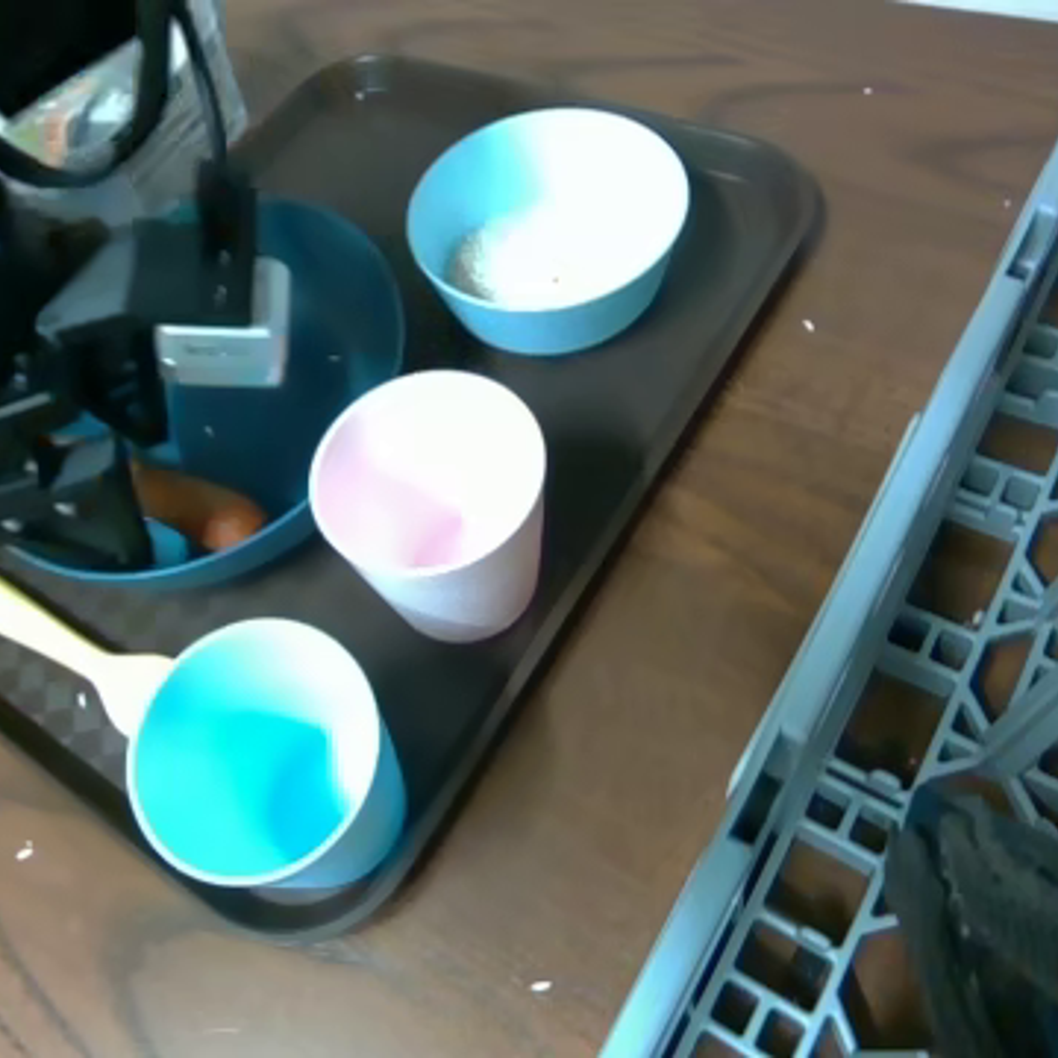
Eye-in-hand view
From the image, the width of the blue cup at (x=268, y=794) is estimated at 77 millimeters.
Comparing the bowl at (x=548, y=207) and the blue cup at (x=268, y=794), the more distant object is the bowl.
